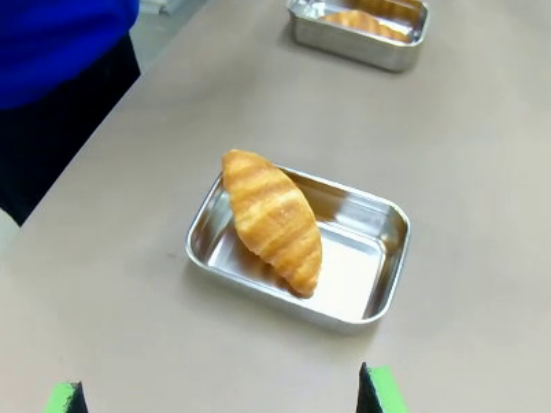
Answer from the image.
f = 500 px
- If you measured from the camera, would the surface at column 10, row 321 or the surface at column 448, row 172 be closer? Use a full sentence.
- Of the surface at column 448, row 172 and the surface at column 10, row 321, the one nearer the lens is the surface at column 10, row 321.
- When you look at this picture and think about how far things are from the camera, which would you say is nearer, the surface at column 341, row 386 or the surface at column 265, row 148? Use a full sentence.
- Of the surface at column 341, row 386 and the surface at column 265, row 148, the camera is closer to the surface at column 341, row 386.
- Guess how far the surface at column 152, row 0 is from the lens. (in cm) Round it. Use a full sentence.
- The camera sees the surface at column 152, row 0 at a depth of 219 cm.
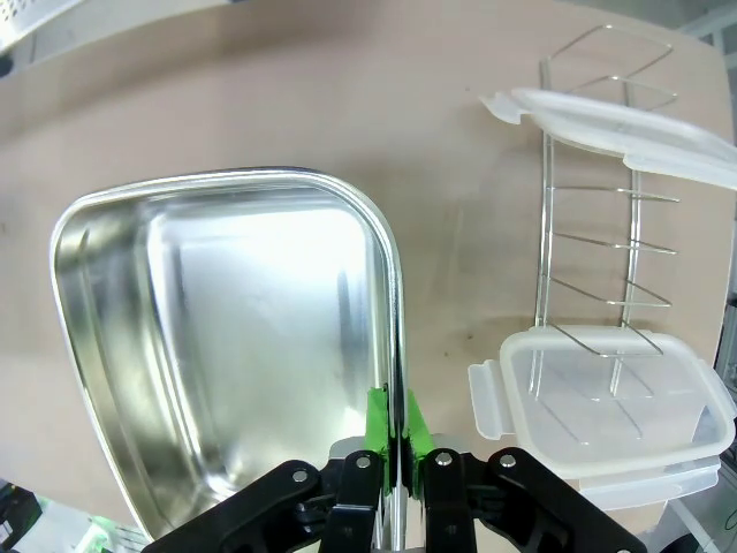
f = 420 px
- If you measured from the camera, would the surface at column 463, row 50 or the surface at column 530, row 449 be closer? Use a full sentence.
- Of the surface at column 530, row 449 and the surface at column 463, row 50, the one nearer the lens is the surface at column 530, row 449.
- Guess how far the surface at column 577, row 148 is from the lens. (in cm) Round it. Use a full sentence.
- The camera sees the surface at column 577, row 148 at a depth of 31 cm.
